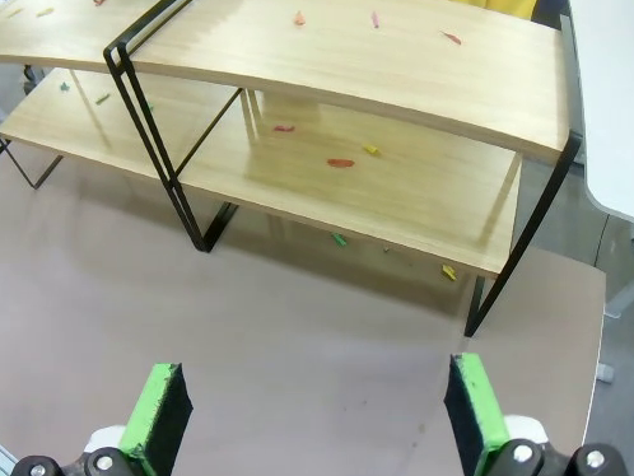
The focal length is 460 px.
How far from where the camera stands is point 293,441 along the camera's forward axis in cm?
52.5

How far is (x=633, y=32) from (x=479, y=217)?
1053 mm

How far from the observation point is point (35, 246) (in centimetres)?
70.5

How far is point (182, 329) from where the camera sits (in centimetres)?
61.3

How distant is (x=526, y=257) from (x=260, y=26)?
1.618 ft

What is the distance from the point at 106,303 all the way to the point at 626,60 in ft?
4.15

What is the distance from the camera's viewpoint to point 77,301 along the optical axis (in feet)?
2.11

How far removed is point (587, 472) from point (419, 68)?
34.5cm

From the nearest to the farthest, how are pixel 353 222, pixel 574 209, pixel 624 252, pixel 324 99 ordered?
pixel 324 99 → pixel 353 222 → pixel 624 252 → pixel 574 209

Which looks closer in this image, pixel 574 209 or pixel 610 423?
pixel 610 423

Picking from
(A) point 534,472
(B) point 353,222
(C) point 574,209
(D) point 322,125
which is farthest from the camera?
(C) point 574,209

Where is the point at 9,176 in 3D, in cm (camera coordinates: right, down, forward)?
(-63.7, -12.9, 80.3)

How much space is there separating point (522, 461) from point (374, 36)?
1.265ft

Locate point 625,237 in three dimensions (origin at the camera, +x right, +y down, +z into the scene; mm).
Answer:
(1275, -3, 1607)

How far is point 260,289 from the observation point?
64.2 centimetres

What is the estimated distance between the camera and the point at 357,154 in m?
0.55

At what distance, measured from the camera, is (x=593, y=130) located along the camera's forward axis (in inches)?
30.84

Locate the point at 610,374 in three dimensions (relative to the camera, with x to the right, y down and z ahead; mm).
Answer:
(1000, 463, 1299)

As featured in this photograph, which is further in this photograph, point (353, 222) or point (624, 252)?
point (624, 252)

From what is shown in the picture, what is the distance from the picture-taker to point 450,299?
61.7cm

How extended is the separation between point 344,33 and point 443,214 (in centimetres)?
22.3

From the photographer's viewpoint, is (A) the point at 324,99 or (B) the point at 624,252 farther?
(B) the point at 624,252

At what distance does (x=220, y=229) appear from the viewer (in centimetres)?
69.9
